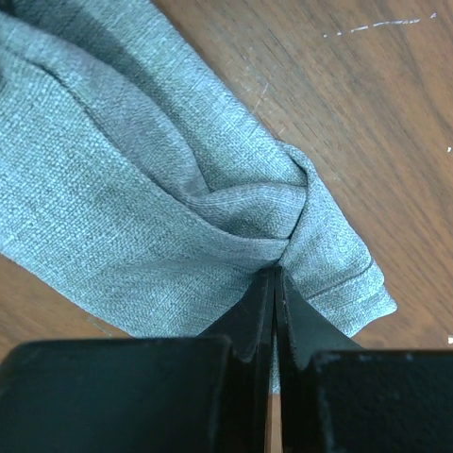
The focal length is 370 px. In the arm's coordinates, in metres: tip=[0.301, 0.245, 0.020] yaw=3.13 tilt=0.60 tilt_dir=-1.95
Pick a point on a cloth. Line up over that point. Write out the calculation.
Cloth: at (125, 178)
Where the gripper would land: (269, 266)
Error right in the image ≈ -0.049 m
Error up in the image ≈ 0.045 m
Image right, in the arm's axes = (cos(yaw), sin(yaw)) = (cos(3.13), sin(3.13)) = (-1.000, 0.012)
Image up, in the arm's axes = (-sin(yaw), cos(yaw)) = (-0.012, -1.000)
Move = error right · image right + error up · image up = -0.049 · (-1.000, 0.012) + 0.045 · (-0.012, -1.000) = (0.048, -0.046) m
Goal = tip + move = (0.301, 0.245) + (0.048, -0.046) = (0.349, 0.199) m
Distance to move = √(0.048² + (-0.046)²) = 0.066 m
Lined up to begin with (within 0.02 m)? 0.066 ≥ 0.02, so no
